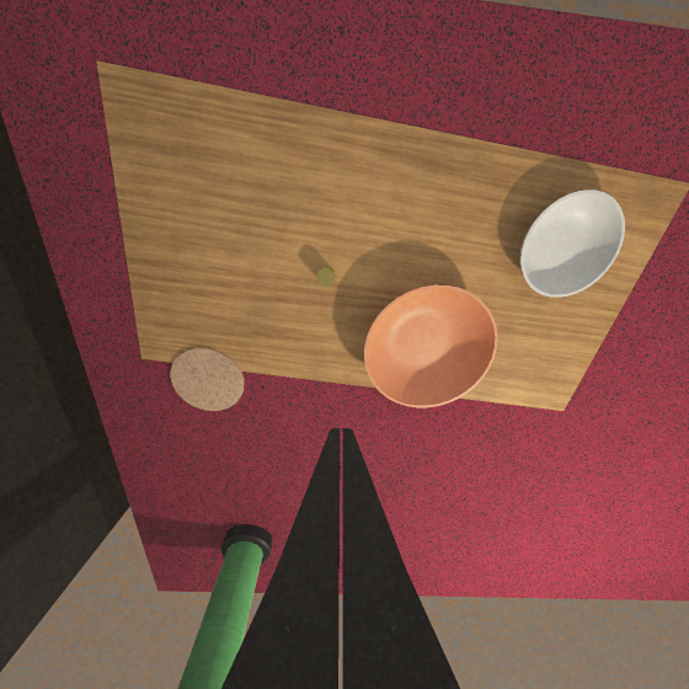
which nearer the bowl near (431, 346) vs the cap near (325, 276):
the cap
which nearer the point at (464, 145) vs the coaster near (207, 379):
the point at (464, 145)
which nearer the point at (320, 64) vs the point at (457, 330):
the point at (320, 64)
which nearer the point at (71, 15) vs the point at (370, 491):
the point at (370, 491)
